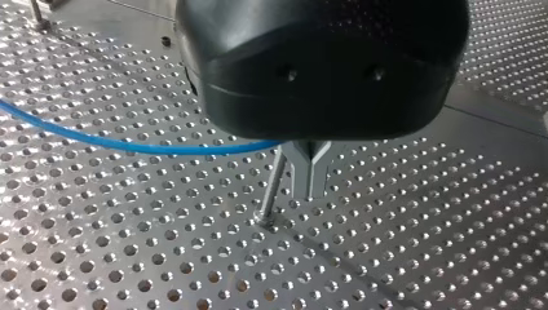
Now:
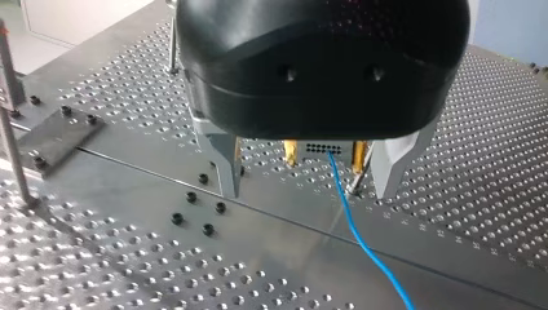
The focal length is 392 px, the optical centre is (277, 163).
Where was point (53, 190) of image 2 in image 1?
[61, 18]
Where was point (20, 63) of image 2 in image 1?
out of view
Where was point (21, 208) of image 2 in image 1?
[36, 27]
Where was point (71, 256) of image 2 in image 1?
[82, 62]
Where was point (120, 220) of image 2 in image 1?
[119, 40]
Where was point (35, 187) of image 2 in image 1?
[46, 16]
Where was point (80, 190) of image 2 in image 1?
[83, 19]
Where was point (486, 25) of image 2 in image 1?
out of view
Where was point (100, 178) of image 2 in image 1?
[99, 12]
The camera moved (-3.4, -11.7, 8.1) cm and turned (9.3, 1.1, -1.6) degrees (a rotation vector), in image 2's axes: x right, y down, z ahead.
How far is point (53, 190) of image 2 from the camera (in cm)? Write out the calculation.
Match in image 1: (61, 18)
Lens distortion: small
Without the rotation = (61, 18) rotated by (-9.3, -1.1, 1.6) degrees = (64, 80)
Parallax in y = 80 − 190 = -110 px
Pixels from centre = 80 − 163 = -83 px
Depth = (focal length × move down − pixels from centre × move ahead) ÷ parallax = (392 × (-11.7) − (-83) × 8.1) ÷ (-110) = (-4586.4 − (-672.3)) ÷ (-110) = -3914.1 ÷ (-110) = 35.6 cm
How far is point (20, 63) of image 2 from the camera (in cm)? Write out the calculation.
Match in image 1: out of view, so can't triangulate
Depth by eye ≈ 158.6 cm
